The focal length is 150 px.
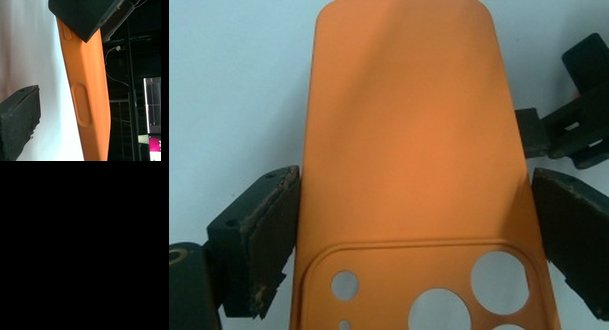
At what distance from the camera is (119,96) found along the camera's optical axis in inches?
59.25

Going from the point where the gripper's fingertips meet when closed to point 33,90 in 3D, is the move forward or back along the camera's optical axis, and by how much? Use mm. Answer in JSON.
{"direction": "back", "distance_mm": 30}

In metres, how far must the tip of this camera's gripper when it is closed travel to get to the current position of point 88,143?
0.044

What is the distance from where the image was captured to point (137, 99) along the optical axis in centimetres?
141.7

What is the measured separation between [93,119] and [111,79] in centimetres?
141.7

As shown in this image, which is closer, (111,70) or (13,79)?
(13,79)

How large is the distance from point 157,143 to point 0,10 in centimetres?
149.0

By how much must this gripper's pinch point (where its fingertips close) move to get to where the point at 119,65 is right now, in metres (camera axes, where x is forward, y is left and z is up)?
(1.409, -0.393, 0.160)

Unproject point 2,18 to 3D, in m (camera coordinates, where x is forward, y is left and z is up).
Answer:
(0.134, 0.069, 0.055)

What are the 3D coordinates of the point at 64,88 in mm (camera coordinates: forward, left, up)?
(232, 24, -12)

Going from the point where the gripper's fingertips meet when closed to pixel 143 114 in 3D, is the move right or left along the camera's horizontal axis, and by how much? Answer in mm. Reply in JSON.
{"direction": "right", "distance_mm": 595}

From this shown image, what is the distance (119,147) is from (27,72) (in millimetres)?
1646

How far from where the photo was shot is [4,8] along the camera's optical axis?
13.7 centimetres

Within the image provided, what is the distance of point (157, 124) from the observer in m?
1.292

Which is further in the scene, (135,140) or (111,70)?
(111,70)

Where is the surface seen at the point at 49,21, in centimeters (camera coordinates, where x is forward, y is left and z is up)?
(20.5, 4.3, 8.2)

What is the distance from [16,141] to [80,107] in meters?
0.032

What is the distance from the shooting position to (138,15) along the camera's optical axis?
1.223 meters

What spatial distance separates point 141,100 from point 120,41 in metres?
0.691

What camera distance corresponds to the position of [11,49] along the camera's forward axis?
140mm

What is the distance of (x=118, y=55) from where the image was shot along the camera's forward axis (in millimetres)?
1598

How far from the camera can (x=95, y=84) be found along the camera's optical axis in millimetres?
81

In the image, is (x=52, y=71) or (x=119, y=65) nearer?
(x=52, y=71)

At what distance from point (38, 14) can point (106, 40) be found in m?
0.100

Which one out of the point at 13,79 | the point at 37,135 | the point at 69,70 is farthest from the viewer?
the point at 37,135

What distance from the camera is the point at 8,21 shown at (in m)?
0.140

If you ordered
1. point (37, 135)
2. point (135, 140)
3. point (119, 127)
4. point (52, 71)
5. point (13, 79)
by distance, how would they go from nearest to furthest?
1. point (13, 79)
2. point (37, 135)
3. point (52, 71)
4. point (135, 140)
5. point (119, 127)
